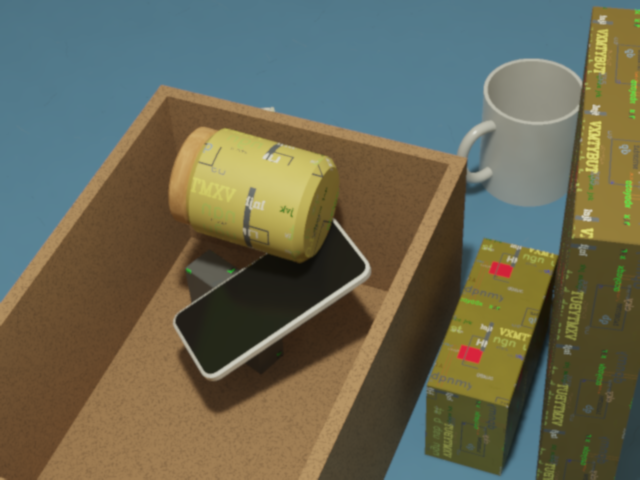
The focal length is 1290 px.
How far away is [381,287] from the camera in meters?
1.105

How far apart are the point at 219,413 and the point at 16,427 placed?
16.6 centimetres

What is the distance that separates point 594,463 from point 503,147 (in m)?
0.328

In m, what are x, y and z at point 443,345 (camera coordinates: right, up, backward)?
(0.091, -0.078, -0.952)

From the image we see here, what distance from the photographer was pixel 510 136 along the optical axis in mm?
1118

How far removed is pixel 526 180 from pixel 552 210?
4.2 centimetres

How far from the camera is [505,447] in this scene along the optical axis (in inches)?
37.87

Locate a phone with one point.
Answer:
(267,303)

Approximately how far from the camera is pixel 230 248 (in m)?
1.148

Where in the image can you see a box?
[489,356]

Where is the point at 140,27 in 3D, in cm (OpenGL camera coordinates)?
(-19.2, 22.7, -137.8)

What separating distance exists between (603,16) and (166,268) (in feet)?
1.455

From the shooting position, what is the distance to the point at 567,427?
884 millimetres

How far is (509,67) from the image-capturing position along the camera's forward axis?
1.156m

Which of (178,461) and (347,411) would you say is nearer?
(347,411)

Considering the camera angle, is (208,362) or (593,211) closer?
(593,211)

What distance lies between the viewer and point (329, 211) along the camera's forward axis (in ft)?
3.246

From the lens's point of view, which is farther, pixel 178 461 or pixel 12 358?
pixel 178 461

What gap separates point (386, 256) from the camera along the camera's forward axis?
3.522 ft
